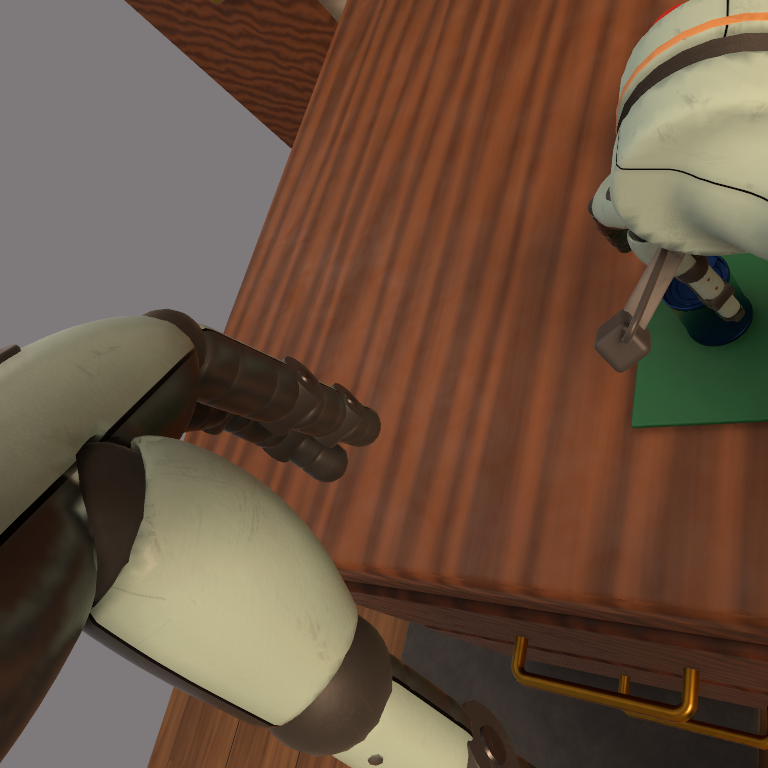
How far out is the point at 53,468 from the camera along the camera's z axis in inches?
2.71

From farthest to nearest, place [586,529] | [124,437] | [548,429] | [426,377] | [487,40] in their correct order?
[487,40], [426,377], [548,429], [586,529], [124,437]

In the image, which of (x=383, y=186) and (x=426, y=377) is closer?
(x=426, y=377)

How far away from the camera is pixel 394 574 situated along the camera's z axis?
0.58 metres

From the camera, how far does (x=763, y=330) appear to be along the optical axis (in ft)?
1.47

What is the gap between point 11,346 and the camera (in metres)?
0.09

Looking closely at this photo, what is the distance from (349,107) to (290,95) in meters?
0.90

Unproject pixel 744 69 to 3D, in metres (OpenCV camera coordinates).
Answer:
(0.109, -0.095, 0.205)

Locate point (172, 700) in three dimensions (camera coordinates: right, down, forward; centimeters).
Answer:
(-69.1, 103.4, 221.1)

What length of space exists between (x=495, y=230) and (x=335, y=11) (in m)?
1.23

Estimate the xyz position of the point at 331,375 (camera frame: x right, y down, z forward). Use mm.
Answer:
(-59, -9, 756)

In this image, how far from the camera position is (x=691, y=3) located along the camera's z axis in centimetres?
22.9

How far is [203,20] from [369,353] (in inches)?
53.20

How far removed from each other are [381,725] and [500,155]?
0.71 metres

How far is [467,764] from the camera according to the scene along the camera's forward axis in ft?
0.32

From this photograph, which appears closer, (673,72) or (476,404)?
(673,72)

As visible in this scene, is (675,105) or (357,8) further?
(357,8)

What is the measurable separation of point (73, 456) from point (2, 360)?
2.2cm

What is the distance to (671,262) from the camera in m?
0.30

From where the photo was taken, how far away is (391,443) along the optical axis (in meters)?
0.64

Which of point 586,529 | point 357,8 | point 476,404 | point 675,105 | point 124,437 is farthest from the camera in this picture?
point 357,8

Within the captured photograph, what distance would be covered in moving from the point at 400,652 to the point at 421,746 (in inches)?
68.16

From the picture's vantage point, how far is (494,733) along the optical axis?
0.344 ft
